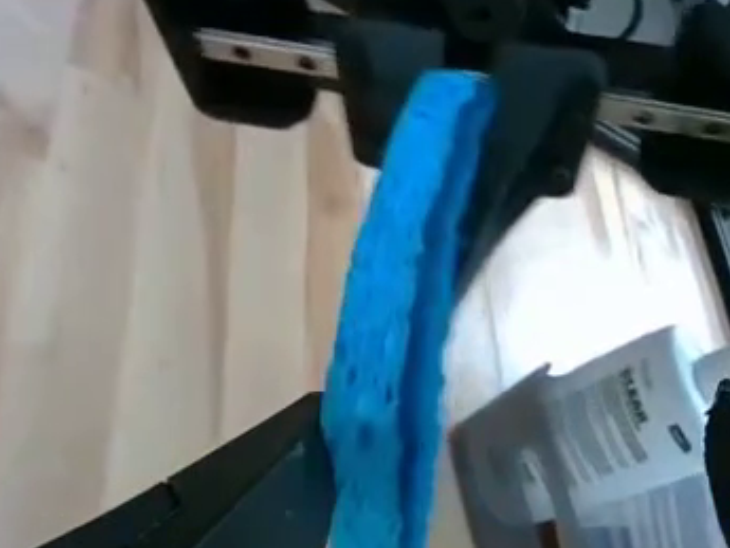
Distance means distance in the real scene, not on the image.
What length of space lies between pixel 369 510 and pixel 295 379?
0.261 meters

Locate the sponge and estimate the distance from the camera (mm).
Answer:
(394,337), 106 mm

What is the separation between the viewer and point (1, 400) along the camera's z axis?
287mm

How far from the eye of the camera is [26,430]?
0.287 m

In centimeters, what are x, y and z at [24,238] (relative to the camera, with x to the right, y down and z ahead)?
(-14.5, -1.5, 32.3)

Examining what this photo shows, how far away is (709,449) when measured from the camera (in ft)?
0.327

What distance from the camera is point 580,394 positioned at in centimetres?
33.2

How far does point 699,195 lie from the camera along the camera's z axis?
212 millimetres

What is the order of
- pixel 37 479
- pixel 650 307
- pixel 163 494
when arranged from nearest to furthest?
pixel 163 494
pixel 37 479
pixel 650 307

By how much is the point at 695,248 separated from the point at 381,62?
632mm

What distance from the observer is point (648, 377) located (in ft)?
0.986

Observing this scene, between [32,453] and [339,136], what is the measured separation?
268mm

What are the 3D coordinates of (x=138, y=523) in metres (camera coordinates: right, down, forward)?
(-0.021, 0.024, 0.068)

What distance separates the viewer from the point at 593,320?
53.5cm

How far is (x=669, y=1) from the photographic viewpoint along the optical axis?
377.9 cm

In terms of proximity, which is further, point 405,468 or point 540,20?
point 540,20

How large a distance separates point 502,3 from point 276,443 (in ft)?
0.477

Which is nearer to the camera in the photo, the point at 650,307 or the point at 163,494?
the point at 163,494
